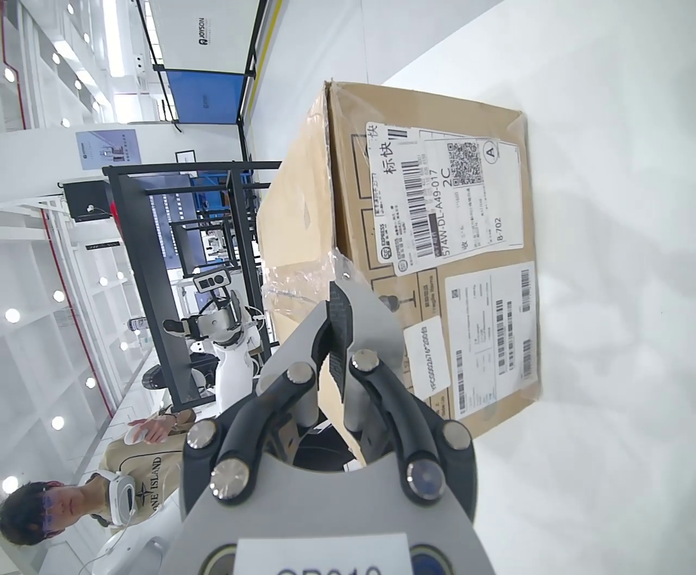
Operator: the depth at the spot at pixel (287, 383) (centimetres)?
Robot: approximately 7.6 centimetres
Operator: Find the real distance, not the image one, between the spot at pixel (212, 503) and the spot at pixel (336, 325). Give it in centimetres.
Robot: approximately 6.2 centimetres
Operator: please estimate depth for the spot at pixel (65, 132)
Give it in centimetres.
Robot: approximately 225.4 centimetres
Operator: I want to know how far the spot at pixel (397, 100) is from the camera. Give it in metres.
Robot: approximately 0.148 metres
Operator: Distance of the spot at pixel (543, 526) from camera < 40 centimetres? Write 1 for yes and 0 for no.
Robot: 1
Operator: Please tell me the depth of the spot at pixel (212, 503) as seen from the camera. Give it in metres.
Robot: approximately 0.056 metres
